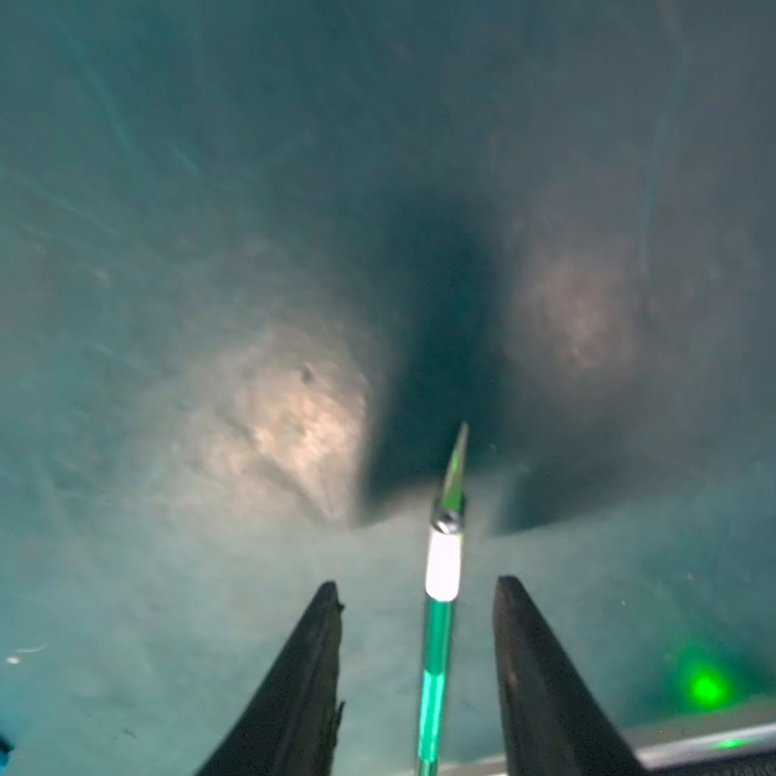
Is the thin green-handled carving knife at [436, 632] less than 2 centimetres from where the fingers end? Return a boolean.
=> false
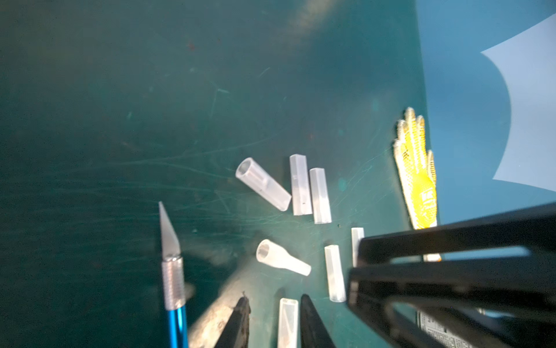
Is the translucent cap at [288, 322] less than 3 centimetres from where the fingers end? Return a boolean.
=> false
